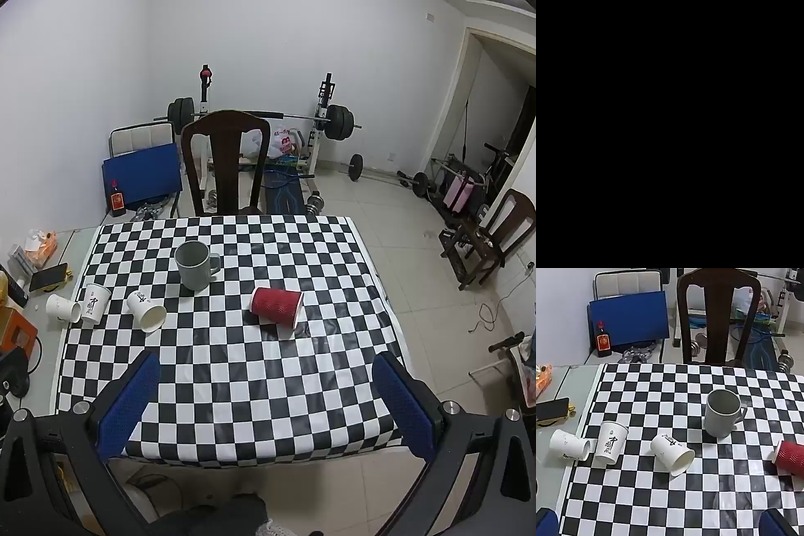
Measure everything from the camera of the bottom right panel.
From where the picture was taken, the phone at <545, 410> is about 68.3 cm away.
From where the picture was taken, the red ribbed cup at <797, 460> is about 50.3 cm away.
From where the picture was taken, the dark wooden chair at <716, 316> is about 108.8 cm away.
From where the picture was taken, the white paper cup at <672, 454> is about 53.0 cm away.
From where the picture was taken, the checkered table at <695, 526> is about 50.0 cm away.
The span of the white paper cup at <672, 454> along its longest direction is 10.4 cm.
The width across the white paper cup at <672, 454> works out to 6.3 cm.
